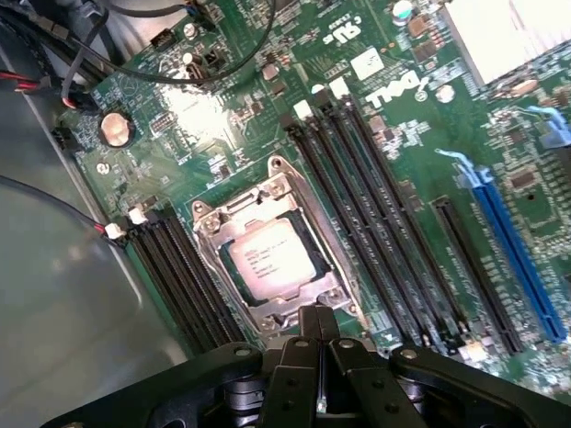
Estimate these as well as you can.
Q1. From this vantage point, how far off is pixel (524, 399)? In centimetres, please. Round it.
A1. 8

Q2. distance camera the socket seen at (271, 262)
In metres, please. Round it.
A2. 0.21

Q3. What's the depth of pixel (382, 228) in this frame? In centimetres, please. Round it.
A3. 20

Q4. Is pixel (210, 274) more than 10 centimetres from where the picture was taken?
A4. yes

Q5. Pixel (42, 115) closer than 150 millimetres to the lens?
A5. no

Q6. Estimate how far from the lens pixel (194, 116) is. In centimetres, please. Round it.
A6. 21

